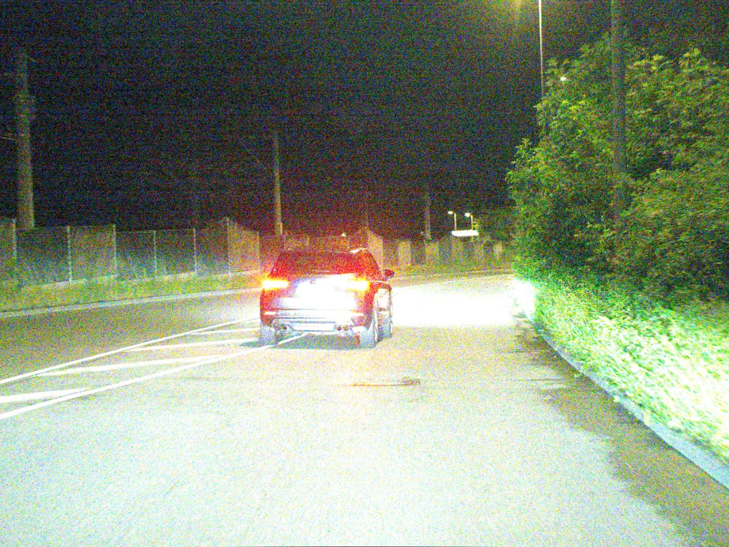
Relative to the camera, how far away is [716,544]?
8.47 meters

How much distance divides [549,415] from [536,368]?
5.74 meters

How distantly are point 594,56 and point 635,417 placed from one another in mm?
22638

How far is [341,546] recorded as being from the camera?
8285 millimetres

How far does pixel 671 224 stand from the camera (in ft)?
56.4

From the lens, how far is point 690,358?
12424 millimetres

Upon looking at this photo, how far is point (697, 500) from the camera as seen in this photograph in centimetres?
996

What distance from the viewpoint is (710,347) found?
1275 cm

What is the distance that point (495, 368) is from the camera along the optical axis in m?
20.5

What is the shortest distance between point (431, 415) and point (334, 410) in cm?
98

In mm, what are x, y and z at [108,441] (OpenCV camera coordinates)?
(-2054, 1338, 12512)

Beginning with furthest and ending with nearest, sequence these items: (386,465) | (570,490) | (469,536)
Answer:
(386,465) → (570,490) → (469,536)

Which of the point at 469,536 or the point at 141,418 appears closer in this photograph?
the point at 469,536

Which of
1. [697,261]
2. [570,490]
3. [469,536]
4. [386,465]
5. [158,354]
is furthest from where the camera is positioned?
[158,354]

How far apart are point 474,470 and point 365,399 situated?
16.7 feet

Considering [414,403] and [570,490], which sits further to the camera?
[414,403]

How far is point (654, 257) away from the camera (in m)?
17.0

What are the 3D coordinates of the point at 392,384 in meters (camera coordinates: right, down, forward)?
(0.33, 1.28, 18.21)

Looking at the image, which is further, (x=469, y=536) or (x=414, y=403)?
(x=414, y=403)

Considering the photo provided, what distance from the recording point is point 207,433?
13117 millimetres

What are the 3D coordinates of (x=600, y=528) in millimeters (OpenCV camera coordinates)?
(1333, 1428, 8838)

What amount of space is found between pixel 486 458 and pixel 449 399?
14.4 feet

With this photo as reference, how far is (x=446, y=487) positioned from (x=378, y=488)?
1.57ft
